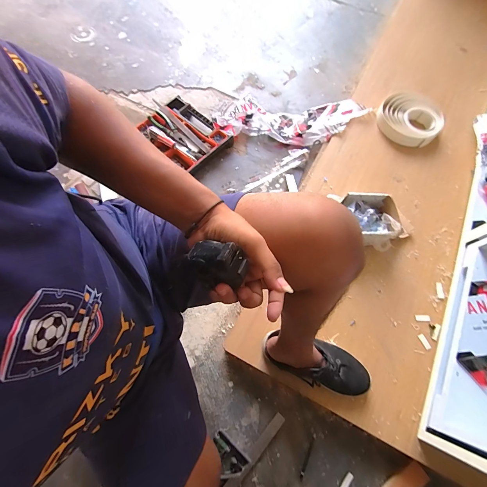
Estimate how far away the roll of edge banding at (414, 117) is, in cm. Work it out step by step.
Edges: (376, 120), (444, 120)
Physical span parallel to the image plane ≈ 24.5 cm
Span in pixels = 444 - 376 = 68 px
Focal length ≈ 270 px
Distance = focal length · physical span / span in pixels = 270 · 24.5 / 68 = 97.3 cm
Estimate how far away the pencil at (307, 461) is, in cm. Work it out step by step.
Edges: (314, 434), (300, 479)
Physical span parallel to the image plane ≈ 11.7 cm
Span in pixels = √((314 - 300)² + (479 - 434)²) = 47 px
Distance = focal length · physical span / span in pixels = 270 · 11.7 / 47 = 67.2 cm
